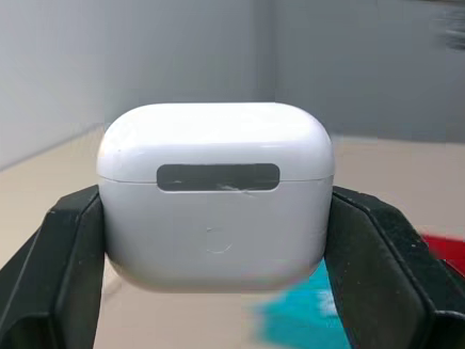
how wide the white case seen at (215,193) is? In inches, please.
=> 1.8 in
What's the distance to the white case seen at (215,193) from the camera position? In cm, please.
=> 8.3 cm
